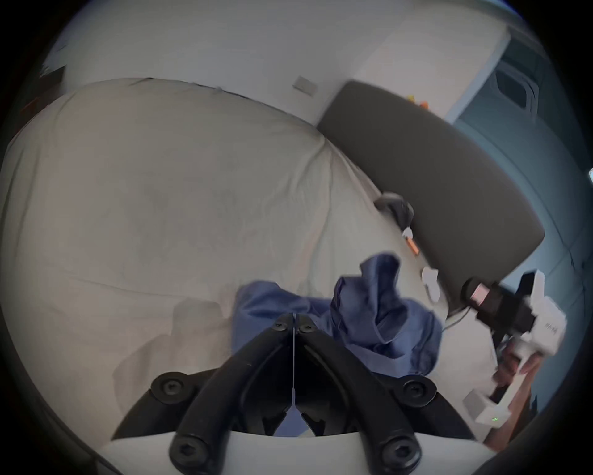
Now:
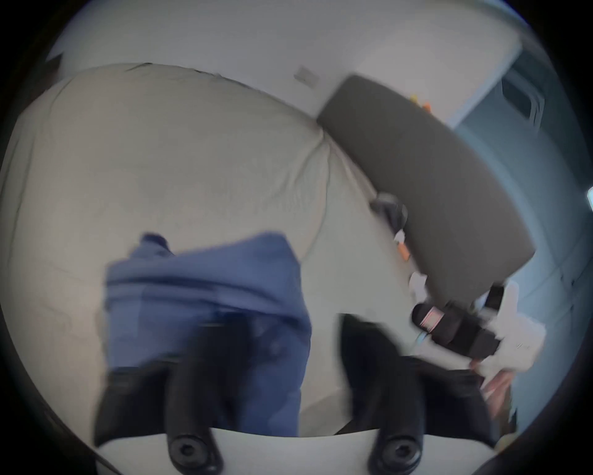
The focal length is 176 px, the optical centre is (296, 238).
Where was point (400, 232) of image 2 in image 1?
[408, 229]
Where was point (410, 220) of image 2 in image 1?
[417, 217]
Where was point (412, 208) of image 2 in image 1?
[418, 205]
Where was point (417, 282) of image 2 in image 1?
[428, 276]
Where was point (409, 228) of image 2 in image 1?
[416, 225]
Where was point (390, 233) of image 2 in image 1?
[398, 229]
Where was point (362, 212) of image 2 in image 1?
[367, 211]
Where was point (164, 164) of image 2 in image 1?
[169, 172]
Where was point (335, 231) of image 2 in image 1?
[341, 231]
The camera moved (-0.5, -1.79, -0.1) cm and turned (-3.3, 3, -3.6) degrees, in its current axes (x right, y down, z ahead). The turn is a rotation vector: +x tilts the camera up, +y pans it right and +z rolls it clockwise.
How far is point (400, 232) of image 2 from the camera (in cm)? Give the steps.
In image 1: (408, 229)
Lens distortion: too large to triangulate
Depth ≈ 61.9 cm
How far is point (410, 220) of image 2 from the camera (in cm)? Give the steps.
In image 1: (417, 217)
Lens distortion: too large to triangulate
Depth ≈ 63.4 cm
